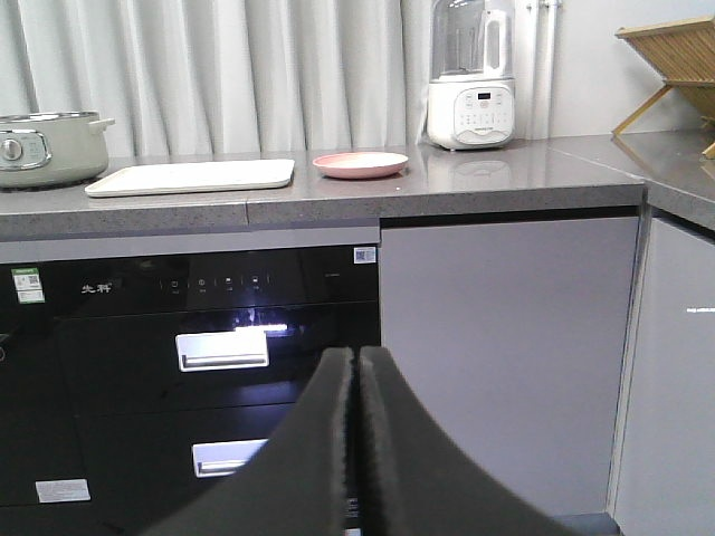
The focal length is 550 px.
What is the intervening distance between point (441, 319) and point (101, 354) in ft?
2.062

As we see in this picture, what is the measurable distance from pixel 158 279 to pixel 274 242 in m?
0.215

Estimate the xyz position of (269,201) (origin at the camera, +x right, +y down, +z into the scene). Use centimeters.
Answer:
(-14.6, -8.7, 94.8)

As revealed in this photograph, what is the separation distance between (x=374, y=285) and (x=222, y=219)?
292mm

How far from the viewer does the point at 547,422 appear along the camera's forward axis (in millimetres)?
1114

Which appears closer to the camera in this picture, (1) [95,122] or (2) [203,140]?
(1) [95,122]

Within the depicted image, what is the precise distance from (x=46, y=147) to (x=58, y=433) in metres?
0.549

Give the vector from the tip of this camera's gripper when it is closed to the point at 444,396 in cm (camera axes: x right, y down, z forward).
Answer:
(17.2, 25.1, 96.0)

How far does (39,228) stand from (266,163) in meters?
0.526

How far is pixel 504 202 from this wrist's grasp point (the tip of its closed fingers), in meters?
0.871

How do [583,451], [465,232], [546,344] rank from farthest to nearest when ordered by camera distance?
[583,451] → [546,344] → [465,232]

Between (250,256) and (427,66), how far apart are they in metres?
0.817

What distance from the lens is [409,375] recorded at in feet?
3.472

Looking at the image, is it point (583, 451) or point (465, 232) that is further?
point (583, 451)

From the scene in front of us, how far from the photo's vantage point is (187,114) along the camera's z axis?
59.35 inches

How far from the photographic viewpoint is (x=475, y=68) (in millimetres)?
1325

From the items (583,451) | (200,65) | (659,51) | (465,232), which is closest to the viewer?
(465,232)

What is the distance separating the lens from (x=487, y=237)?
971 mm

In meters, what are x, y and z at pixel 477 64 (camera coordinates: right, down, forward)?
(0.290, -0.448, 1.321)

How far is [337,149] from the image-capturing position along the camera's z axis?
156.1cm

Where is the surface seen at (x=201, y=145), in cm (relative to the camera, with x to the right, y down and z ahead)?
(-42.1, -29.3, 152.5)

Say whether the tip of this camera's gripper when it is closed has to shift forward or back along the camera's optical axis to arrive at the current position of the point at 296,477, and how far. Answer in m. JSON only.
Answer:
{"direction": "back", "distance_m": 0.049}

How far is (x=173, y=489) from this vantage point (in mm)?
1130

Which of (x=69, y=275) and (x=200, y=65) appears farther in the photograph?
(x=200, y=65)

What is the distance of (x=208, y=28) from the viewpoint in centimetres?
144.7

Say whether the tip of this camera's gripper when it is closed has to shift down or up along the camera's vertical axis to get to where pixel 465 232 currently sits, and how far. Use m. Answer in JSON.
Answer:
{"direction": "up", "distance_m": 0.064}

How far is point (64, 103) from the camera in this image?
149.0 cm
